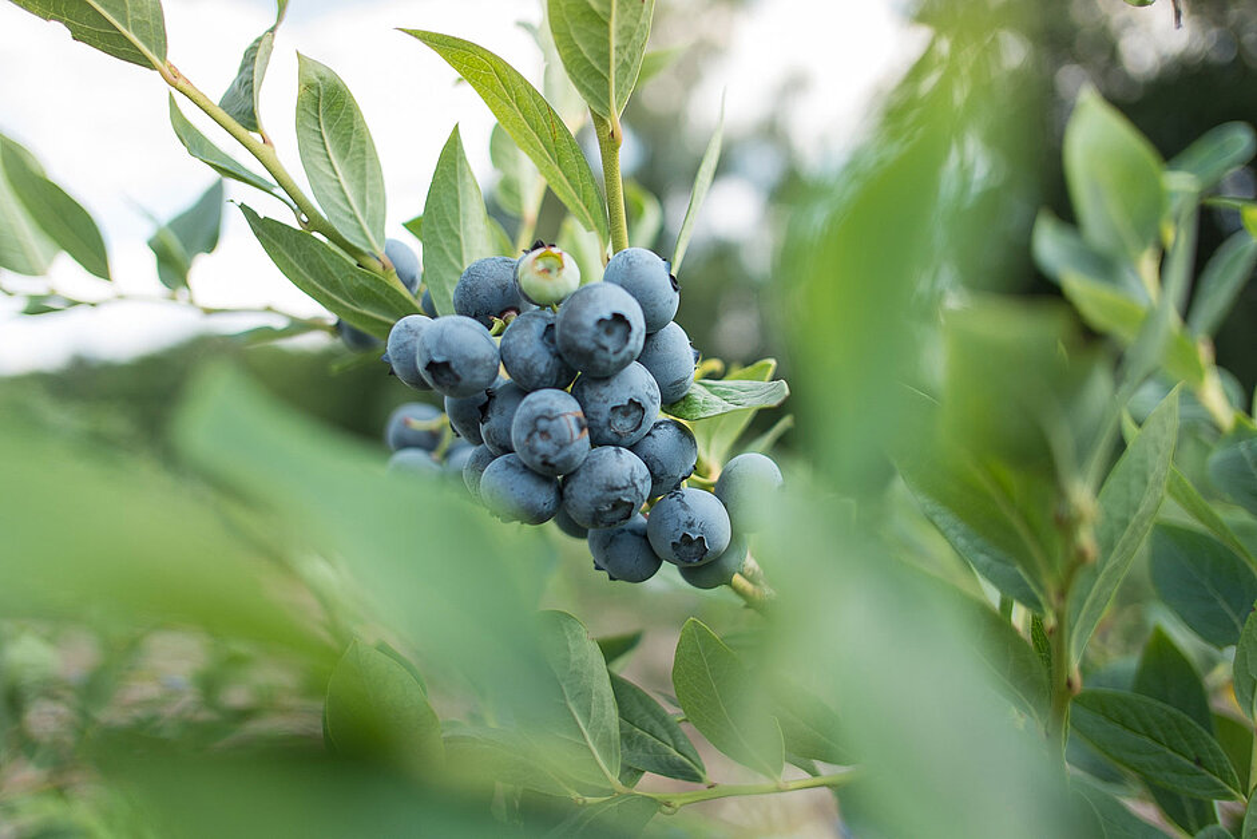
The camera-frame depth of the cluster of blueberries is 18.3 centimeters.
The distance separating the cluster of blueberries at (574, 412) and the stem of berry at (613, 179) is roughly 4.6 centimeters.
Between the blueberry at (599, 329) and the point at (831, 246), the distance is 8.5 centimeters.
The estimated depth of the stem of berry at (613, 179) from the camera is 19.3 centimeters.
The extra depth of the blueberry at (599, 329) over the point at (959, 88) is 7.8 centimeters.
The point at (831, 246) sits 9.5 centimeters from the camera.
